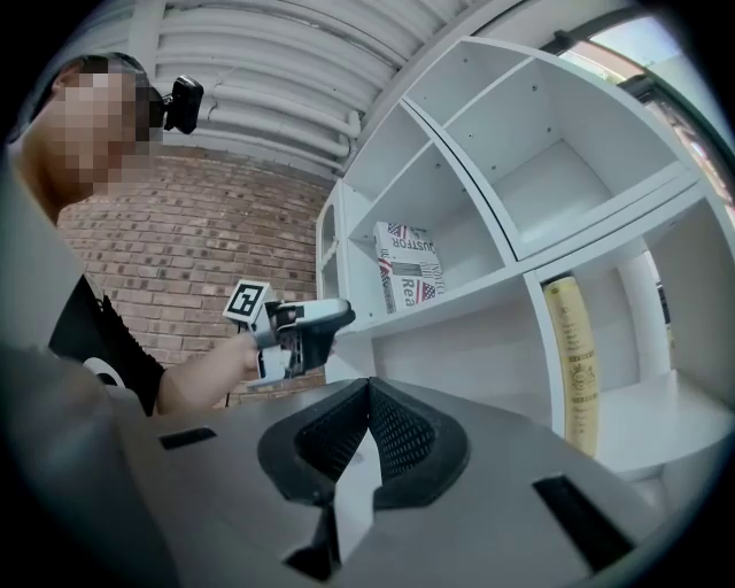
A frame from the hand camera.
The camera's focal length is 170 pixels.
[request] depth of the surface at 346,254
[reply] 55.6 centimetres
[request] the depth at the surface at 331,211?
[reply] 75.8 centimetres
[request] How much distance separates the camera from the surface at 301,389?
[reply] 69.0 centimetres
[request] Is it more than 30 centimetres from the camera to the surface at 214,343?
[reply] yes
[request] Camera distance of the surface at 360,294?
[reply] 53.0 centimetres
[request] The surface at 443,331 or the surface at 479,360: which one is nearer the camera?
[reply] the surface at 479,360
